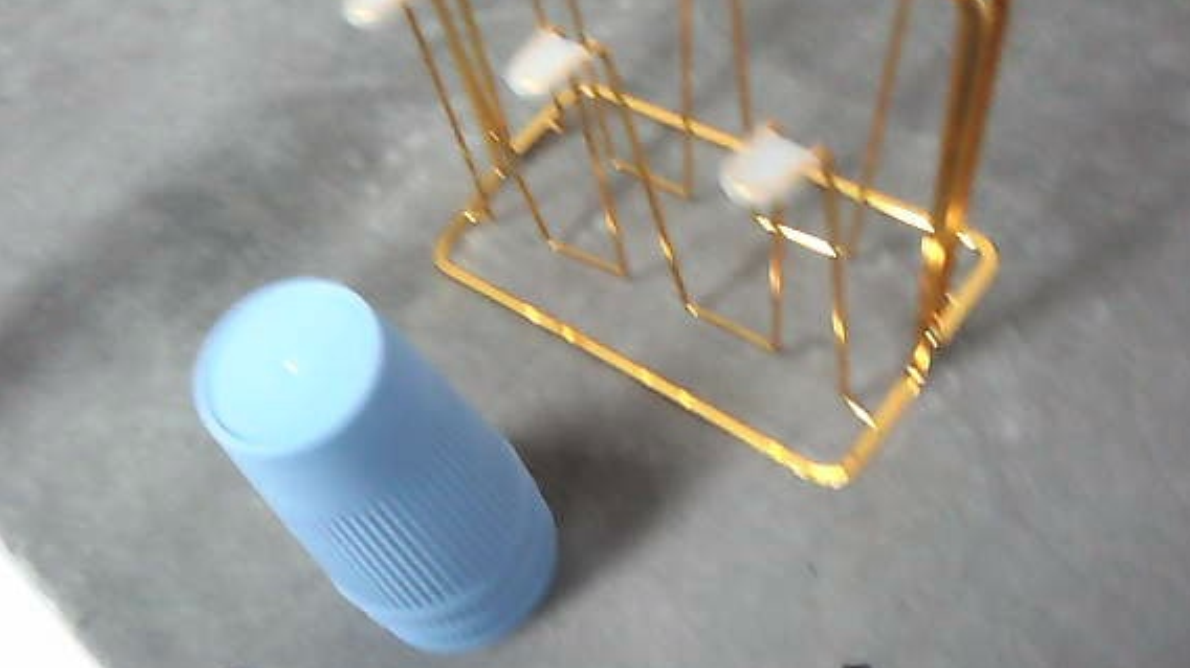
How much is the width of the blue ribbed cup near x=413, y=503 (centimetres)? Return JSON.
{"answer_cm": 6.9}
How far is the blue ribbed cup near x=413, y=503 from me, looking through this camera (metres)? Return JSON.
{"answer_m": 0.292}
